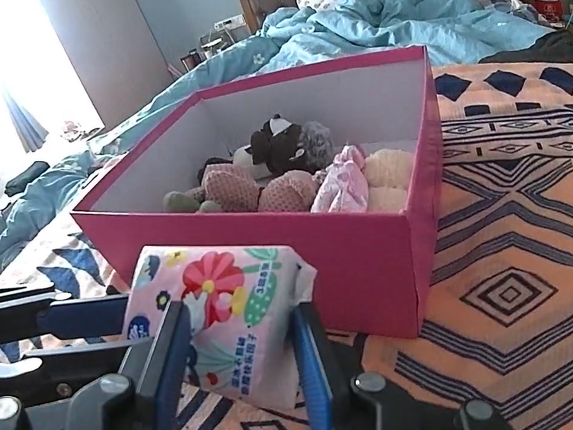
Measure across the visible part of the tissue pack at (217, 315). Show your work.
Actual size ≈ 5.0 cm
Opposite edges: (210, 390), (225, 246)
Apparent size = √((225 - 210)² + (390 - 246)²) = 145 px
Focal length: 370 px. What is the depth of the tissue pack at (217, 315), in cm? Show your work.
Distance from the camera = focal length · actual size / apparent size = 370 · 5.0 / 145 = 12.8 cm
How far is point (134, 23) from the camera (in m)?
2.608
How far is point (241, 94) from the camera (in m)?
0.429
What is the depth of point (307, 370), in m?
0.093
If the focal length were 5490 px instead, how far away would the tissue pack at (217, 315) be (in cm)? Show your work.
Distance from the camera = focal length · actual size / apparent size = 5490 · 5.0 / 145 = 189.3 cm
